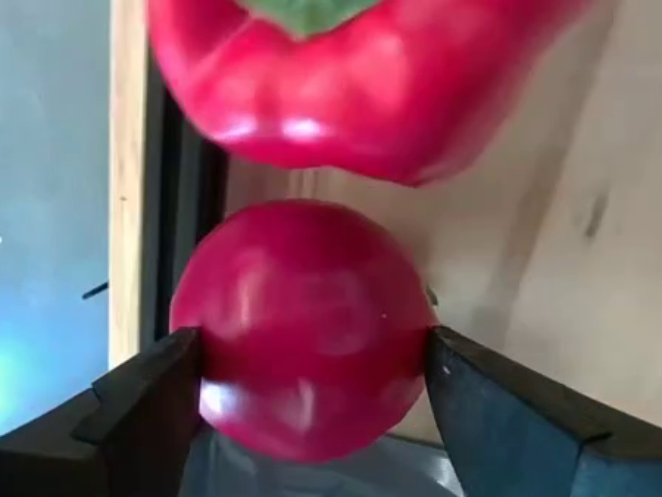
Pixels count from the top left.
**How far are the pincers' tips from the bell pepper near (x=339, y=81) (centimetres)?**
6.3 cm

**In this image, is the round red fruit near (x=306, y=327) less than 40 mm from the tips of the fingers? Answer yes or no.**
Yes

